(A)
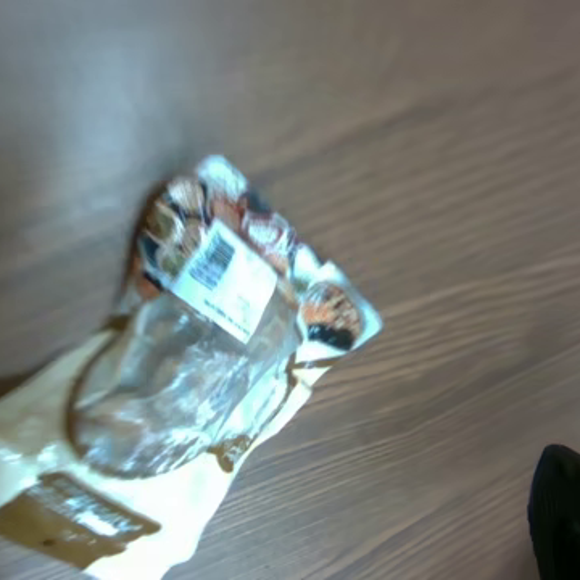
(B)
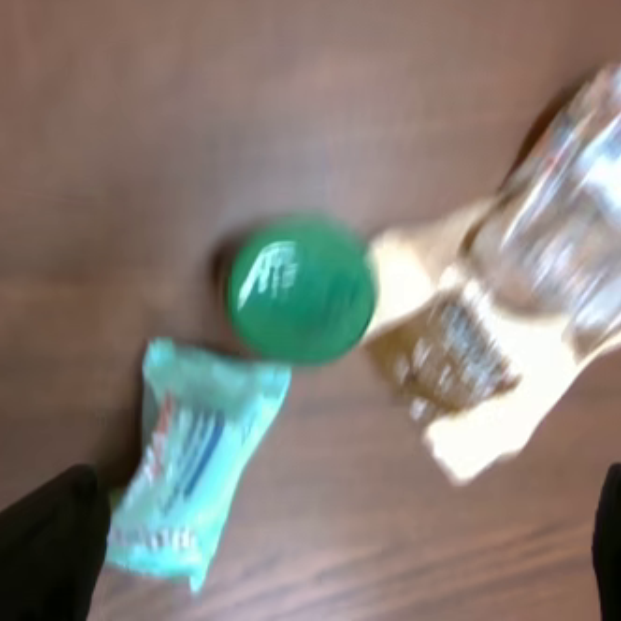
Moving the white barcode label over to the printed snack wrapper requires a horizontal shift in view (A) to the left.
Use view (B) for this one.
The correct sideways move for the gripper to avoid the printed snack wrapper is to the left.
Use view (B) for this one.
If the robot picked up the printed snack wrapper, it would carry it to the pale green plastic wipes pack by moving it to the left in the frame.
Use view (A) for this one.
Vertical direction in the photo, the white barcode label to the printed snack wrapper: down.
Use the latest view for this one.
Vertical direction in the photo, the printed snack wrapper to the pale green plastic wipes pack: down.
